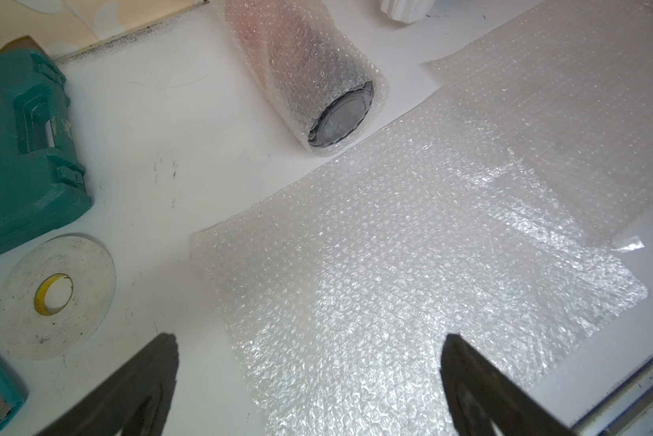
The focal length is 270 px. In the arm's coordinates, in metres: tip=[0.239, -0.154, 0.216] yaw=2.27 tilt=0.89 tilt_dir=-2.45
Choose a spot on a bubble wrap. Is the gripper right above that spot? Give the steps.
Bubble wrap: pixel (291, 53)
Where the gripper would land: (307, 330)
Error right in the image: about -0.016 m
Error up in the image: about 0.263 m
Image right, in the arm's axes = (cos(yaw), sin(yaw)) = (cos(2.27), sin(2.27)) = (-0.644, 0.765)
Image up, in the arm's axes = (-sin(yaw), cos(yaw)) = (-0.765, -0.644)
Move = error right * image right + error up * image up = -0.016 * (-0.644, 0.765) + 0.263 * (-0.765, -0.644) = (-0.191, -0.182) m
Goal = tip + move = (0.239, -0.154) + (-0.191, -0.182) = (0.048, -0.336) m
Length of the move = sqrt((-0.191)^2 + (-0.182)^2) = 0.264 m
Lined up (within 0.02 m)? 0.264 >= 0.02, so no
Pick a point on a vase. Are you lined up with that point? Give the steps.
Vase: pixel (341, 124)
Where the gripper would land: (307, 330)
Error right in the image: about 0.042 m
Error up in the image: about 0.209 m
Image right, in the arm's axes = (cos(yaw), sin(yaw)) = (cos(2.27), sin(2.27)) = (-0.644, 0.765)
Image up, in the arm's axes = (-sin(yaw), cos(yaw)) = (-0.765, -0.644)
Move = error right * image right + error up * image up = 0.042 * (-0.644, 0.765) + 0.209 * (-0.765, -0.644) = (-0.187, -0.102) m
Goal = tip + move = (0.239, -0.154) + (-0.187, -0.102) = (0.052, -0.256) m
Length of the move = sqrt((-0.187)^2 + (-0.102)^2) = 0.213 m
Lined up (within 0.02 m)? 0.213 >= 0.02, so no
